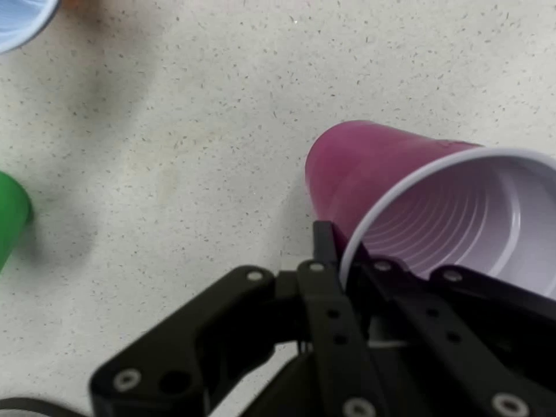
Input: is the camera less than 10 centimetres away from the cup at pixel (x=371, y=165)
Return a boolean.
Output: false
Input: What's the distance from my viewpoint to the spot at (x=223, y=124) (centimetres)? Tell me briefly.
Output: I'd estimate 30.6 centimetres.
Input: What is the distance between the spot at (x=205, y=317) and the cup at pixel (x=371, y=165), measured point to point (centimetres)? Tell me briefly.
Output: approx 9.0 centimetres
Input: the spot at (x=263, y=158) or the spot at (x=205, y=317) nearer to camera
Tell me briefly.
Output: The spot at (x=205, y=317).
Input: Judge whether the spot at (x=527, y=23) lies more than 50 centimetres away from the camera. Return a boolean.
Output: false
Input: Pick the nearer of the spot at (x=380, y=52) and the spot at (x=151, y=371). Tell me briefly.
Output: Going with the spot at (x=151, y=371).
Input: Could you check if the spot at (x=276, y=221) is closer to the camera than 80 centimetres? Return a boolean.
Output: true
